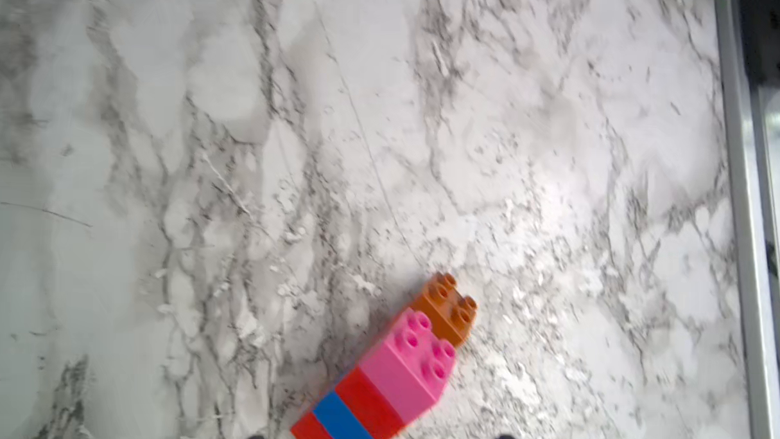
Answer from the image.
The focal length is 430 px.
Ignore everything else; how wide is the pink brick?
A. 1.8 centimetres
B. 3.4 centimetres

B

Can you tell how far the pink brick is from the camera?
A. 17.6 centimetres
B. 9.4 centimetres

A

